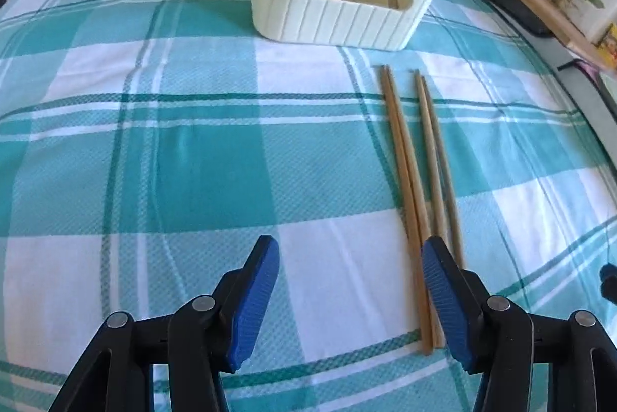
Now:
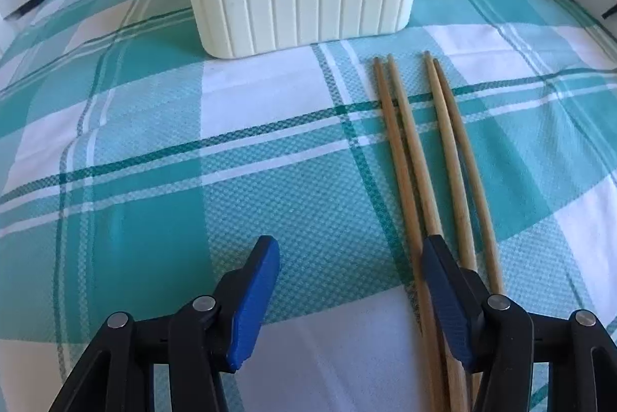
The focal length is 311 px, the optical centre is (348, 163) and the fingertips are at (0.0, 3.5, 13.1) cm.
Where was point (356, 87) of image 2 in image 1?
[369, 83]
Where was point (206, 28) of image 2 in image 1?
[265, 14]
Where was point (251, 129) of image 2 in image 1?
[297, 94]
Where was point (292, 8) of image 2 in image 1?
[334, 17]
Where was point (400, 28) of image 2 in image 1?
[400, 49]
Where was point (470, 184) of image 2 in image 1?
[439, 159]
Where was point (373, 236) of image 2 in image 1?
[378, 176]
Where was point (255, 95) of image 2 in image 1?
[298, 72]
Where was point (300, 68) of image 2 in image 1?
[330, 60]
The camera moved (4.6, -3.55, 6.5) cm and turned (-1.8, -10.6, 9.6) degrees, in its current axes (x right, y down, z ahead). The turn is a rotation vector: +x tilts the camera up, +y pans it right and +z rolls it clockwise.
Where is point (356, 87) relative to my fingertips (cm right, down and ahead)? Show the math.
Match in image 1: (369, 83)
Lens distortion: small
With the camera's turn undone = (369, 83) rotated by (1.8, 10.6, -9.6) degrees = (413, 63)
Shift in x = 413 - 356 = 57 px
Pixels from centre = 413 - 348 = 65 px
Depth = (focal length * move right - pixels from centre * move ahead) / shift = (311 * 4.6 - 65 * 6.5) / 57 = (1430.6 - 422.5) / 57 = 1008.1 / 57 = 17.7 cm
Right of the camera = (x - centre x) * depth / focal length = (356 - 348) * 17.7 / 311 = 0.5 cm
Down from the camera = (y - centre y) * depth / focal length = (87 - 163) * 17.7 / 311 = -4.3 cm
From the fingertips = (right, down, depth) - fingertips = (0.5, -4.3, 17.7) - (0.0, 3.5, 13.1) = (0.5, -7.8, 4.6) cm
Would closing now pinch that exact spot? no
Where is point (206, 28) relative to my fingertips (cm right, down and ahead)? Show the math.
Match in image 1: (265, 14)
Lens distortion: too large to triangulate
Depth by eye: about 17.0 cm
Right of the camera: about -9.1 cm
Down from the camera: about -8.6 cm
From the fingertips = (right, down, depth) - fingertips = (-9.1, -8.6, 17.0) - (0.0, 3.5, 13.1) = (-9.1, -12.1, 3.9) cm
Would closing now pinch that exact spot? no
